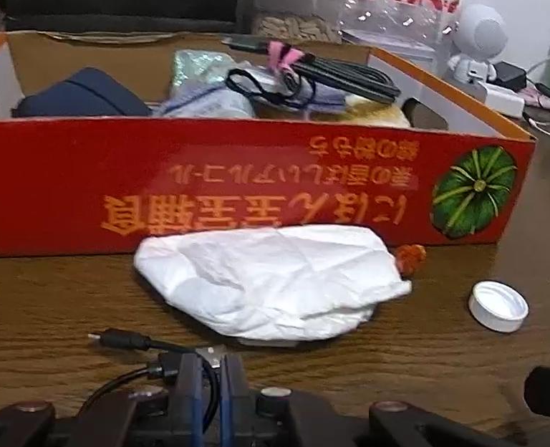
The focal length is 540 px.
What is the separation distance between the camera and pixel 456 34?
69.1 cm

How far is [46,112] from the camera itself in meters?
0.254

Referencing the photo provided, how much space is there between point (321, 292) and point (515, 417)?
9.8 cm

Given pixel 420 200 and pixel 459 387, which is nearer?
pixel 459 387

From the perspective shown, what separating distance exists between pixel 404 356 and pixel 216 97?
0.586ft

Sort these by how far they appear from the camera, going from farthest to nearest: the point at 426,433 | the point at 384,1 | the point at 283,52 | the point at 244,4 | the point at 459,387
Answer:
the point at 384,1 → the point at 244,4 → the point at 283,52 → the point at 459,387 → the point at 426,433

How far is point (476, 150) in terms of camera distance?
10.73 inches

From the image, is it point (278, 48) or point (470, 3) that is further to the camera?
point (470, 3)

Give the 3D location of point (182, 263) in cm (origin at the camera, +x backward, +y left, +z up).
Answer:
(-21.5, 3.7, -1.7)

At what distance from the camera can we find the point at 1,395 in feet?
0.538

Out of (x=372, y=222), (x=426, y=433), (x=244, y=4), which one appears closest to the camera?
(x=426, y=433)

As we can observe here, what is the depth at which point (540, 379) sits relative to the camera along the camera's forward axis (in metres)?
0.180

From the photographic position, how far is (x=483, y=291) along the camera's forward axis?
25.2cm

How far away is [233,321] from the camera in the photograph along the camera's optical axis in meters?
0.193

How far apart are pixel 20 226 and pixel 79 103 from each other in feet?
0.297

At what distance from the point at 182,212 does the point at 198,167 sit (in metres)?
0.024

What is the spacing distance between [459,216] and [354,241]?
8.3 centimetres

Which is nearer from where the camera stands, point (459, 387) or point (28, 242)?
point (459, 387)

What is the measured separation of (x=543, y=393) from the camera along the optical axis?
177 millimetres

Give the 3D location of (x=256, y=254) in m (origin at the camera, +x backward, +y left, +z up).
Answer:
(-0.227, 0.008, -0.013)

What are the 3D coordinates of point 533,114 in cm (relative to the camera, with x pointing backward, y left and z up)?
(-68.4, -37.2, 15.5)

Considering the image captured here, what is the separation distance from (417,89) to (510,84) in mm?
415

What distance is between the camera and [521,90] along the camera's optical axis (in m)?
0.759
